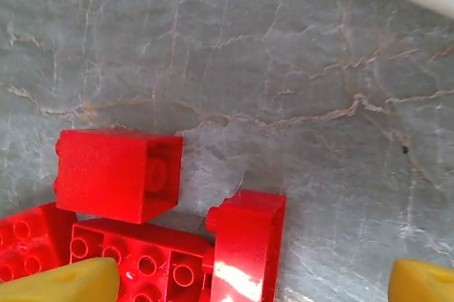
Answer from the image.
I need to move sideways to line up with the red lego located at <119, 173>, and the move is 51 mm to the left.
